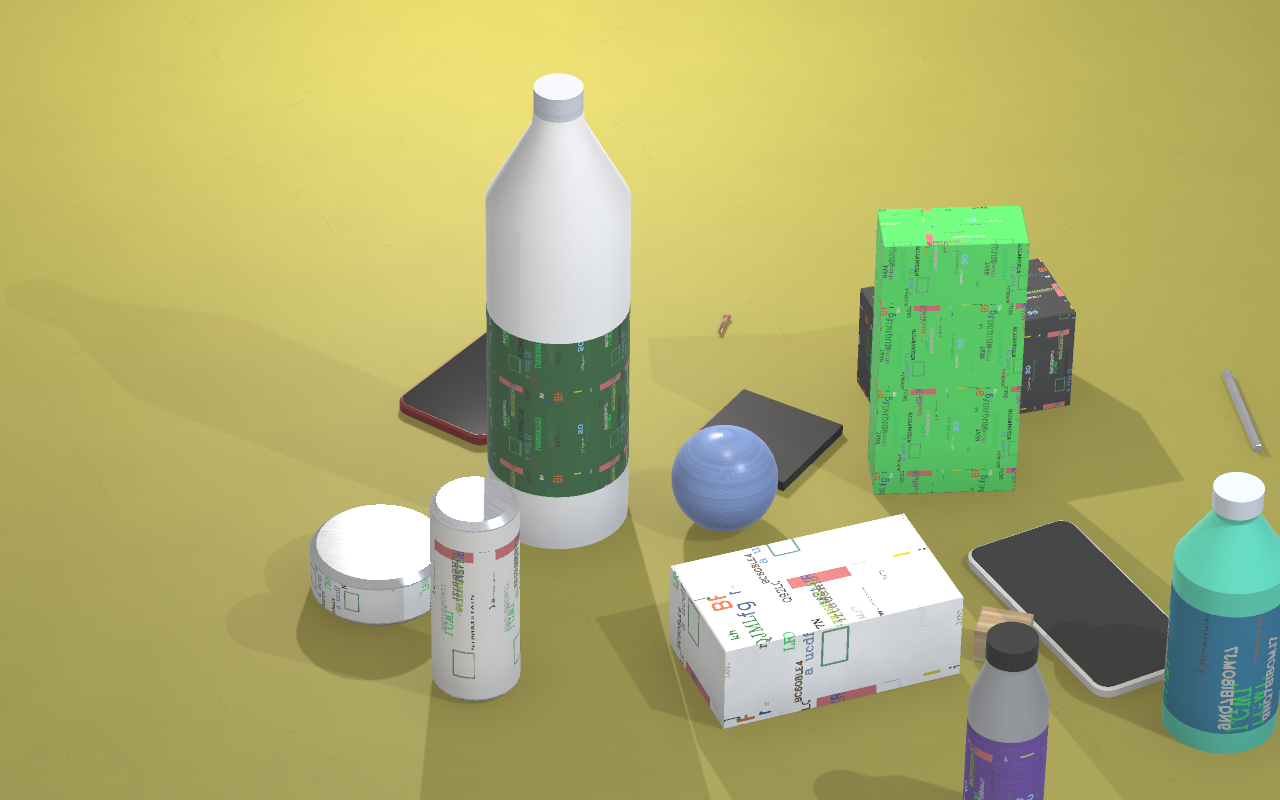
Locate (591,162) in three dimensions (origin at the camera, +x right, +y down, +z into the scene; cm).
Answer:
(-2.9, -14.2, 334.7)

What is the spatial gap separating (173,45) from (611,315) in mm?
675

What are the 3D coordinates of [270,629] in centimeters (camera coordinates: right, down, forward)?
(-22.5, 14.0, 340.9)

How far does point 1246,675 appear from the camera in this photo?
3287mm

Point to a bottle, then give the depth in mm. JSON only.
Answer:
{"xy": [1007, 719], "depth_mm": 3182}

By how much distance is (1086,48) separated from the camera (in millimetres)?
3966

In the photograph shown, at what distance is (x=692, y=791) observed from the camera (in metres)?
3.29

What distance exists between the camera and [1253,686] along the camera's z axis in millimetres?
3294

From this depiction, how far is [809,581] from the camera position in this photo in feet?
11.01

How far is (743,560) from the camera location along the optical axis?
132.74 inches

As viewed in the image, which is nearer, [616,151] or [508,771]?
[508,771]

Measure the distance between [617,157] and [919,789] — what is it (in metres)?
0.70

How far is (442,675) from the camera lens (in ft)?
10.98

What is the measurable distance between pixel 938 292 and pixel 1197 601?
0.29 meters

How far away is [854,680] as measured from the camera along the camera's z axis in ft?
10.99

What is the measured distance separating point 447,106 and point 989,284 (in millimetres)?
589

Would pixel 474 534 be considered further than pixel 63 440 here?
No
